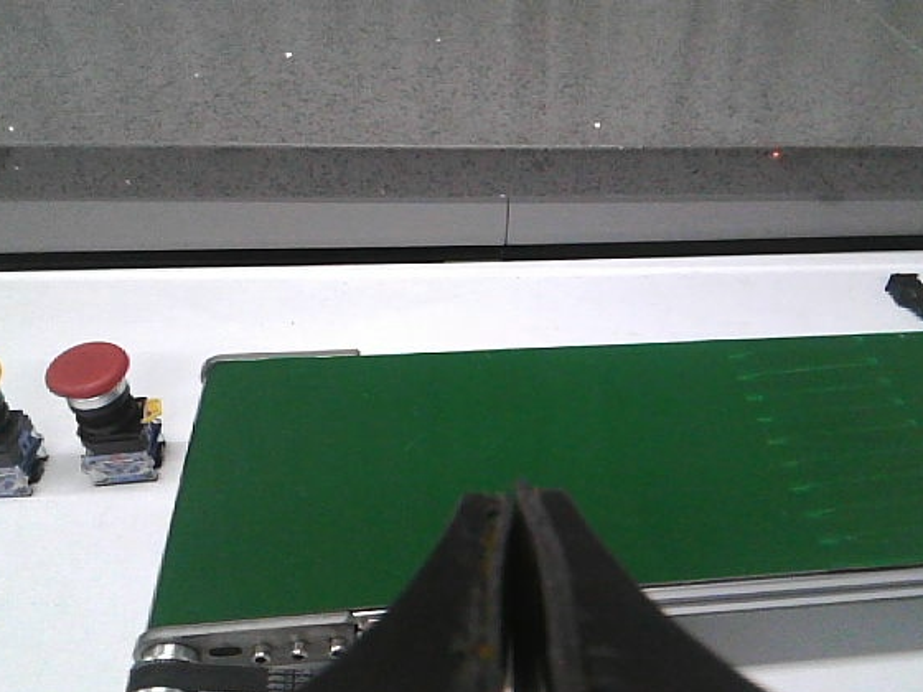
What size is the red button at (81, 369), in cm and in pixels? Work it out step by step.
Actual size ≈ 3.8 cm
Edges: (48, 369), (127, 369)
Apparent size = 127 − 48 = 79 px
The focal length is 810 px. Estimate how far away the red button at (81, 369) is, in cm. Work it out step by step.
Distance from the camera = focal length × actual size / apparent size = 810 × 3.8 / 79 = 39.0 cm
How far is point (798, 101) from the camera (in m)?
0.620
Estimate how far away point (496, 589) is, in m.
0.086
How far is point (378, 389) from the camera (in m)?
0.407
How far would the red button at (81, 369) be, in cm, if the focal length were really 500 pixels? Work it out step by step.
Distance from the camera = focal length × actual size / apparent size = 500 × 3.8 / 79 = 24.1 cm
